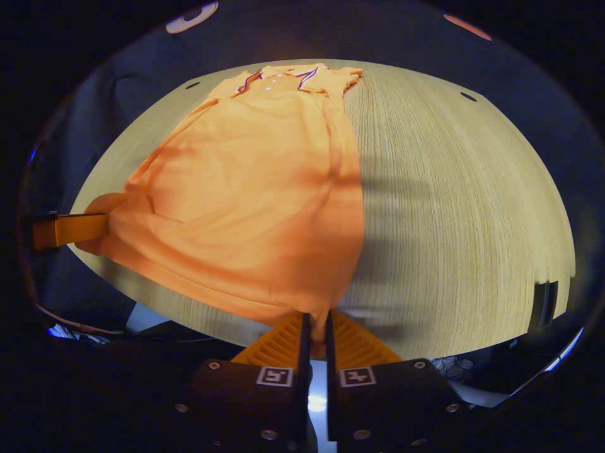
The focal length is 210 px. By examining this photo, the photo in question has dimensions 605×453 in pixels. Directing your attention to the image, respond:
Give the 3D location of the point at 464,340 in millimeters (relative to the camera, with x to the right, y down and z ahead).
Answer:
(132, 106, 99)

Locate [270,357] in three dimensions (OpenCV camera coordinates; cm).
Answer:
(-1.8, 7.5, 8.1)

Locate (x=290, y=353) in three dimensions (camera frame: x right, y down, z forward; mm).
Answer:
(-8, 75, 86)

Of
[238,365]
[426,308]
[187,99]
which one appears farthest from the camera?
[187,99]

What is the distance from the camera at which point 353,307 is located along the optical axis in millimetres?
127

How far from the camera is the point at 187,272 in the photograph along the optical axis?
14.5 cm

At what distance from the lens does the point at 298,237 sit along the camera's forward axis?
149 millimetres

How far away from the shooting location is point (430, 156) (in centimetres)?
18.1

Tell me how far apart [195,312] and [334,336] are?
0.117 metres

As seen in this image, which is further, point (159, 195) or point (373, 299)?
point (159, 195)

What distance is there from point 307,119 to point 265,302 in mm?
227

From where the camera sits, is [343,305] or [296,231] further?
[296,231]

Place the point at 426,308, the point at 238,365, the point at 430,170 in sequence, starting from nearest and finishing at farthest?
the point at 238,365, the point at 426,308, the point at 430,170

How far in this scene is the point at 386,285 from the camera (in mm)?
131

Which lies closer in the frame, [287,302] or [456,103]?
[287,302]

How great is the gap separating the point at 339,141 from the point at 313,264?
14.5cm

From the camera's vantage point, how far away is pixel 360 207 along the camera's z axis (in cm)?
16.0

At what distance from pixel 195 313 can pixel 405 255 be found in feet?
0.595

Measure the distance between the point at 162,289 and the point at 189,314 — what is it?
0.041 metres

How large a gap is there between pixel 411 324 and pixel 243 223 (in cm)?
16.0

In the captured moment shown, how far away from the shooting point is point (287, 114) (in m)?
0.223

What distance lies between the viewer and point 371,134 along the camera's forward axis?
201 millimetres

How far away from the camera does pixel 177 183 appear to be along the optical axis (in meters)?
0.191
